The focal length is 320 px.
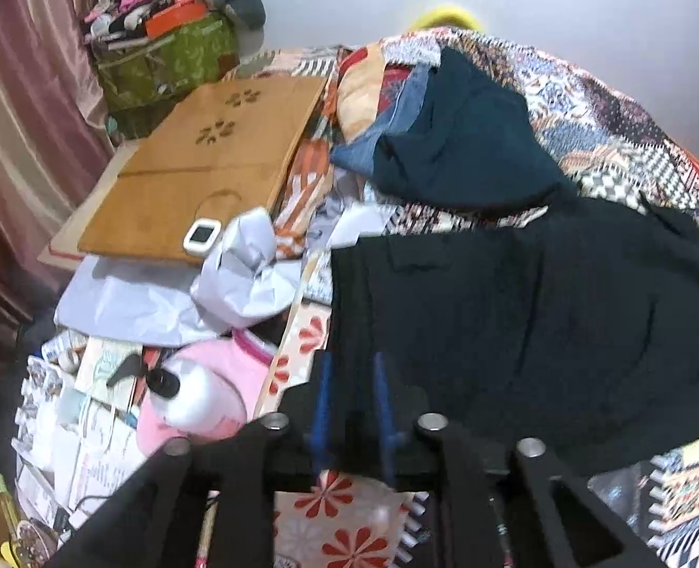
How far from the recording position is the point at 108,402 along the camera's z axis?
33.6 cm

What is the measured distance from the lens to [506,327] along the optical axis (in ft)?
0.65

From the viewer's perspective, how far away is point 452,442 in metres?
0.07

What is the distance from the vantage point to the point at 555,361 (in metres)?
0.16

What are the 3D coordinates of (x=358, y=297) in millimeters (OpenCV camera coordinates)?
(7, 10, 244)

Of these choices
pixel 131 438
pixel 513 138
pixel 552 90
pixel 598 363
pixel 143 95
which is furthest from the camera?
pixel 143 95

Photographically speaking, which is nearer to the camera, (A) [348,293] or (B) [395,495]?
(B) [395,495]

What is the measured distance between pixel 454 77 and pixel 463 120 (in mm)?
92

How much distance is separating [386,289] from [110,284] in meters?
0.45

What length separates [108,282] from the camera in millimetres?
414

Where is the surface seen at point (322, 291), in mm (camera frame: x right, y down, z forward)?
(-23, 6, 267)

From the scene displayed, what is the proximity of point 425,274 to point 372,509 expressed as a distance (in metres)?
0.17

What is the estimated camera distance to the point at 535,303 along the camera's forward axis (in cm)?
20.0

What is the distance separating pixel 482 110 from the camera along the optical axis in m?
0.40

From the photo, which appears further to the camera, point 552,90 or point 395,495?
point 552,90

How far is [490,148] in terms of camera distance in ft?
1.22

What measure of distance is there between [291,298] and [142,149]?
1.447ft

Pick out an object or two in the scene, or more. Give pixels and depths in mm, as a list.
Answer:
- pants (537, 319): 190 mm
